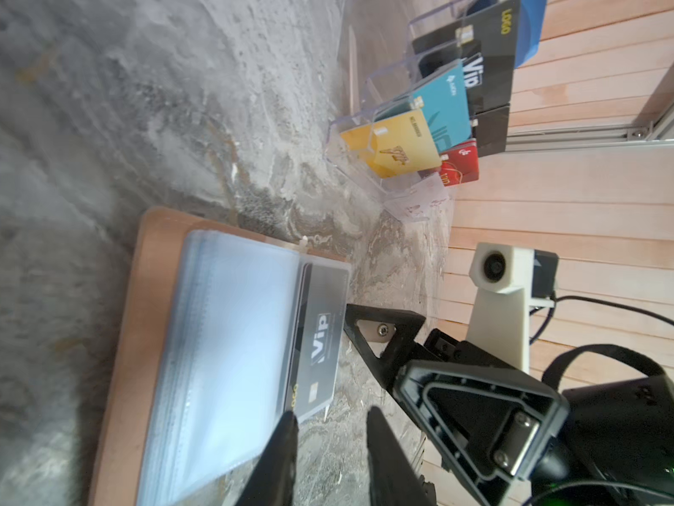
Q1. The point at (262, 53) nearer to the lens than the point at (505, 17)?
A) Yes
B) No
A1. A

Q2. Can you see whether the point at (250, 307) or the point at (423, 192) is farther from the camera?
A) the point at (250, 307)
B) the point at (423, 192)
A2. B

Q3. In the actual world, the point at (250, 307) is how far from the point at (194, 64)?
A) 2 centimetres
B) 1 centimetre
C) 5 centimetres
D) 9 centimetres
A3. D

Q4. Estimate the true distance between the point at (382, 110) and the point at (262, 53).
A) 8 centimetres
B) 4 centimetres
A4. A

